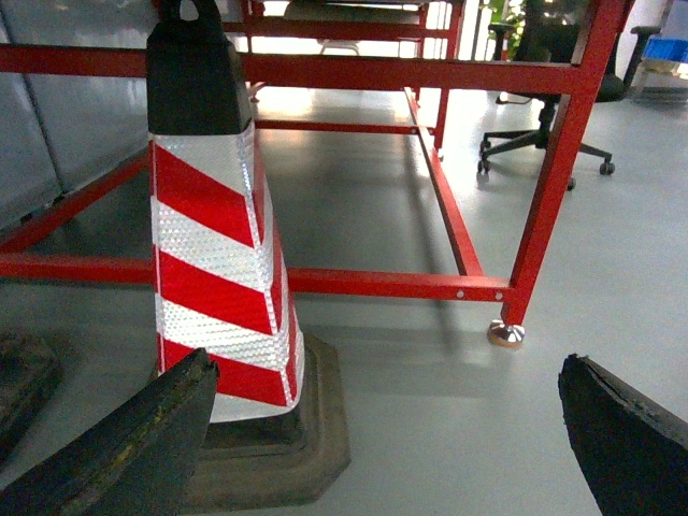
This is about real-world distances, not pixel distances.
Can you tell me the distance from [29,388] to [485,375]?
0.841m

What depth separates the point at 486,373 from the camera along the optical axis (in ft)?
2.845

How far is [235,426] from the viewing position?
71.0cm

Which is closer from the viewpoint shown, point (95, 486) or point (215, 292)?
point (95, 486)

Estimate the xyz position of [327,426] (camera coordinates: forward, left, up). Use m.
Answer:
(0.761, 0.044, -0.283)

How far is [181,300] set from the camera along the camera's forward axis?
1.884ft

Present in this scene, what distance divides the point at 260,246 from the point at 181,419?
48.7 cm

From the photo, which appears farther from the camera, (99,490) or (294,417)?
(294,417)

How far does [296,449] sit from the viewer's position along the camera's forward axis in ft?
2.422

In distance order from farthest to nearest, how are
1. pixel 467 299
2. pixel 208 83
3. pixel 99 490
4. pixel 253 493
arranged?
pixel 467 299
pixel 253 493
pixel 208 83
pixel 99 490

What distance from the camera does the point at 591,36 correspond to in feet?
2.307

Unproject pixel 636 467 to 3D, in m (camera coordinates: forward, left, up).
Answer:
(0.077, -0.051, -0.036)

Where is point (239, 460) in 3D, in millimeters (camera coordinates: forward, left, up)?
(709, 187, -322)

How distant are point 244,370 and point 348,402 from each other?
0.222 meters

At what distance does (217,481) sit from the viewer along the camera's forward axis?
0.687m

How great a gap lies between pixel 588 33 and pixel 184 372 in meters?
0.857

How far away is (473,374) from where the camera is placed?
857 millimetres

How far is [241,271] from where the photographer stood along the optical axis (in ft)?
1.859

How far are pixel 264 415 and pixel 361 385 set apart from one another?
0.655 feet

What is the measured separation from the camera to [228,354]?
2.000 ft

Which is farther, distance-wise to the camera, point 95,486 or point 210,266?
point 210,266

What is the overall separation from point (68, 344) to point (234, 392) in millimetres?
449

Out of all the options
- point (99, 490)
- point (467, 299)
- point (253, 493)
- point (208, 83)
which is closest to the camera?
point (99, 490)
